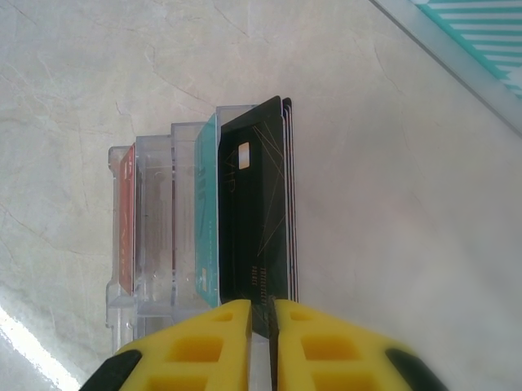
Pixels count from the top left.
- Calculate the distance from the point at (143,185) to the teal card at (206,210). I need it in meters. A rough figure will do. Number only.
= 0.10
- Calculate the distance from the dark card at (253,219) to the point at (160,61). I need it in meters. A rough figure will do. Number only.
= 0.17
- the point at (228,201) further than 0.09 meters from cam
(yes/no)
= Yes.
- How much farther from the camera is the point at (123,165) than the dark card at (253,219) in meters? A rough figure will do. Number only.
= 0.08
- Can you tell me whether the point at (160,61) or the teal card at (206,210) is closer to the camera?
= teal card at (206,210)
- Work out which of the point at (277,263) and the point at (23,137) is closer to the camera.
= point at (277,263)
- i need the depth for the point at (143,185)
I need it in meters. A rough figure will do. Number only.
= 0.23
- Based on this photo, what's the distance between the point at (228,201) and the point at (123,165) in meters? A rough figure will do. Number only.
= 0.10
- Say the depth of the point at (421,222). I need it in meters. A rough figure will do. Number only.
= 0.24
